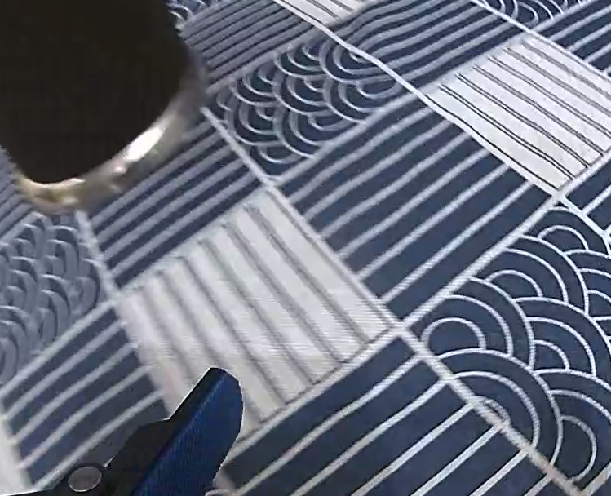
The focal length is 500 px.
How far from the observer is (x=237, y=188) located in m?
0.200

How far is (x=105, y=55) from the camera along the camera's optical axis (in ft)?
0.572

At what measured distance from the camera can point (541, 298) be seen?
149mm

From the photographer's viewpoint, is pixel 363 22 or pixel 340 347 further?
pixel 363 22

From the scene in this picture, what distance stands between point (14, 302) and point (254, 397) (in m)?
0.120

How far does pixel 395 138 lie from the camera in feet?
0.650

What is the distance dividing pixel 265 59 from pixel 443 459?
0.201 metres

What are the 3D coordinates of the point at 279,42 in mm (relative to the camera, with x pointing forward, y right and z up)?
(250, -18, 106)

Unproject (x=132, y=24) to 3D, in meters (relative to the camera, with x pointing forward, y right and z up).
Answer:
(0.176, -0.072, 0.084)

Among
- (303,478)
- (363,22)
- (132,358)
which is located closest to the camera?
(303,478)

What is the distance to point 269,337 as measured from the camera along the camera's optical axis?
0.534 feet

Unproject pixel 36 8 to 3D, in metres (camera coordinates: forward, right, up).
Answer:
(0.144, -0.100, 0.078)

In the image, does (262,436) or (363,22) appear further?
(363,22)

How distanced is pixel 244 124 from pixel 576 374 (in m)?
0.167

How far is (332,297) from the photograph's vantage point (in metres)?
0.166

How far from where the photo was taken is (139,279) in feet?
0.609

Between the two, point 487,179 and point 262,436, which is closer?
point 262,436

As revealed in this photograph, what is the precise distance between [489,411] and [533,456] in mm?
19

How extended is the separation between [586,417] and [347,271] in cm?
9.0

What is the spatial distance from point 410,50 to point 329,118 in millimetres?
58

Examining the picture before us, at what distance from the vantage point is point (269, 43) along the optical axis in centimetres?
25.0

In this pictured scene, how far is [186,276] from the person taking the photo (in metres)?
0.182

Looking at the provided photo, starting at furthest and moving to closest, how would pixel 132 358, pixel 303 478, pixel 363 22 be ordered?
pixel 363 22 → pixel 132 358 → pixel 303 478
